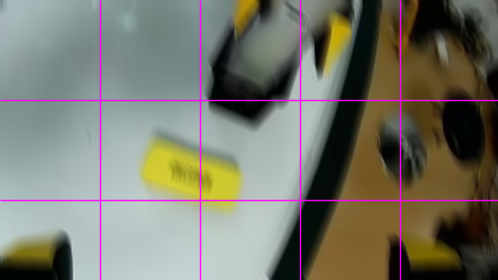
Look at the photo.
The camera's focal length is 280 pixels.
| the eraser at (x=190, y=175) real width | 50 mm |
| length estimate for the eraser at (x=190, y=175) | 111 mm |
